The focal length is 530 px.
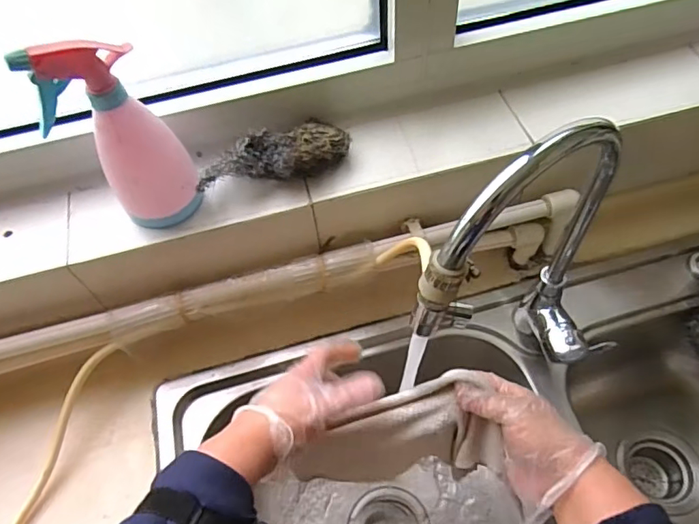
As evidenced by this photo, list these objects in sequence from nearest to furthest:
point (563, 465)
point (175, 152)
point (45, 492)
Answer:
point (563, 465) → point (175, 152) → point (45, 492)

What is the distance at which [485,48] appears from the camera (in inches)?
23.10

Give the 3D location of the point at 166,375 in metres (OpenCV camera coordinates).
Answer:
(-0.216, 0.134, 0.620)

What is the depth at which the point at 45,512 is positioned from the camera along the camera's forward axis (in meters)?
0.56

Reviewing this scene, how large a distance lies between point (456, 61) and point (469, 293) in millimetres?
283

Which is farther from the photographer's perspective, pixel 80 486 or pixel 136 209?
pixel 80 486

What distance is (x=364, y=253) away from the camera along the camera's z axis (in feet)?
1.92

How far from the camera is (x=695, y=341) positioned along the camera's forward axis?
25.11 inches

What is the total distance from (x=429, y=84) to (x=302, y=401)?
0.38 m

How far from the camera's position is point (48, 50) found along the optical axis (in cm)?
38.5

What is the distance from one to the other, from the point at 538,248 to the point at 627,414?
302 mm

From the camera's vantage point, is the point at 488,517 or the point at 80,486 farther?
the point at 488,517

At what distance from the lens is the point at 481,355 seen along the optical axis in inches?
25.14

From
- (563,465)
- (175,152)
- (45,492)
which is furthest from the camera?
(45,492)

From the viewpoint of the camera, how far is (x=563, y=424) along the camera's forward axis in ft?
1.37

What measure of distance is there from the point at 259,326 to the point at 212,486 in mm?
291

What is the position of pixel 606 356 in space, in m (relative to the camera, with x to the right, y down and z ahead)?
(0.381, 0.141, 0.781)

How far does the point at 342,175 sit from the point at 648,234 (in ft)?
1.40

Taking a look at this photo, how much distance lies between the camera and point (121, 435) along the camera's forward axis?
0.59 meters

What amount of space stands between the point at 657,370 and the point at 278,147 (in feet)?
1.97

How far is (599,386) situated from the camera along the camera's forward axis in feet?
2.56

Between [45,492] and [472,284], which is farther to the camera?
[472,284]

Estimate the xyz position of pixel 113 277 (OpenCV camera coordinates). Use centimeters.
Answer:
(-25.5, 1.7, 56.8)
